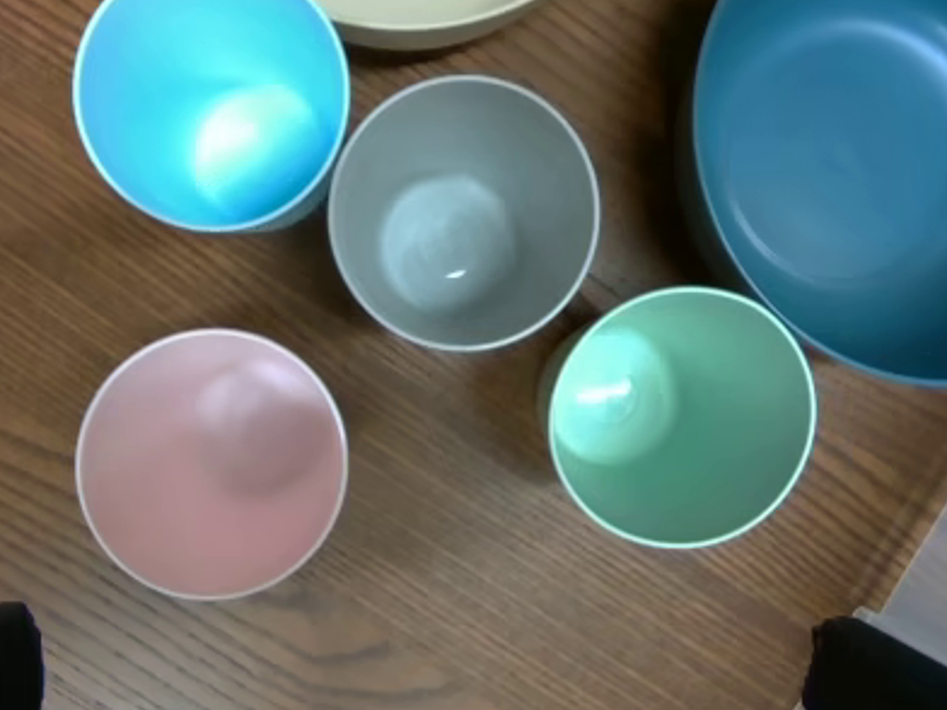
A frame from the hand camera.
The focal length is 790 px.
[request] how far left or right do the fingers have to go to be in line with the green cup @ (677, 387)
A rough figure will do. Say it as you would aloud.
[reply] right by nine centimetres
[request] Compute the lateral displacement of the pink cup @ (211, 462) from the center of the fingertips. A rough figure will do. Say it as you would aloud.
[reply] left by eight centimetres
[request] Work out how the tool tip must move in its own frame to touch the blue bowl @ (945, 112). A rough figure will do. Say it as you would aloud.
[reply] right by twenty centimetres, then up by three centimetres, then forward by twenty-five centimetres
[request] Depth to the green cup @ (677, 387), please. A rough figure will do. Say it as you would aloud.
[reply] thirty centimetres
[request] In the direction the fingers point, how far is the pink cup @ (211, 462) ahead of the jaws? A rough figure will do. Say it as you would aloud.
[reply] eighteen centimetres
